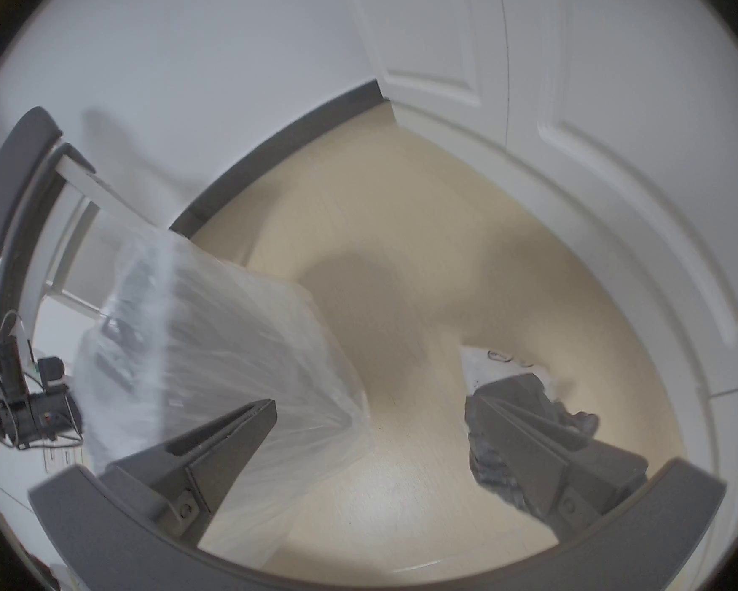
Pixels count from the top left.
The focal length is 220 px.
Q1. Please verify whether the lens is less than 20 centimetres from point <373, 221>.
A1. No.

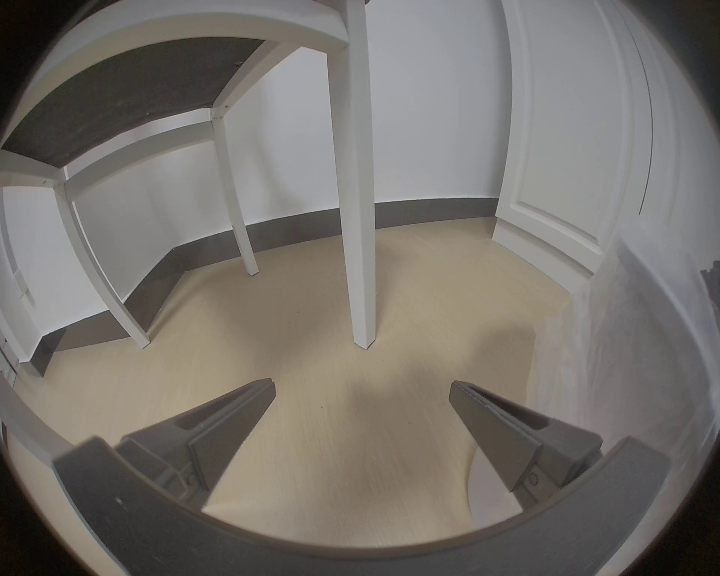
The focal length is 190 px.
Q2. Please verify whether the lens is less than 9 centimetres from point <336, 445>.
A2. No.

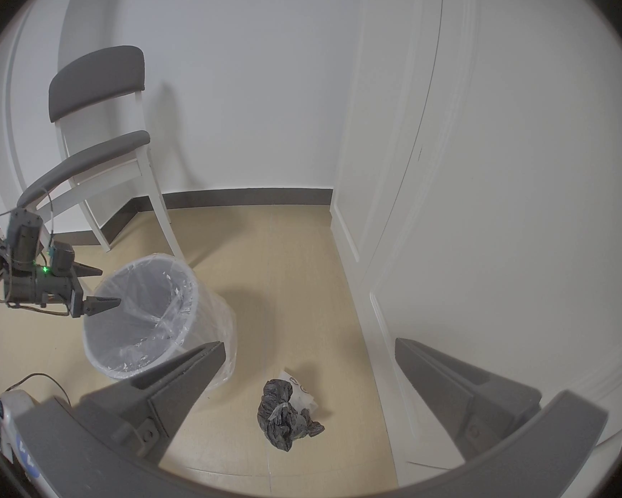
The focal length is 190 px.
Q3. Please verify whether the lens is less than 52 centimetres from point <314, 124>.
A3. No.

